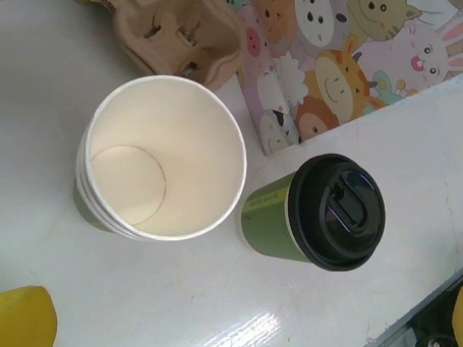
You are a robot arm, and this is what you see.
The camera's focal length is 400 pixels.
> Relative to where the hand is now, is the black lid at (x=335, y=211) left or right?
Right
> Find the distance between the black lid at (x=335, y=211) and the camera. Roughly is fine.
28 cm
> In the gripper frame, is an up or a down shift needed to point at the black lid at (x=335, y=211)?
Down
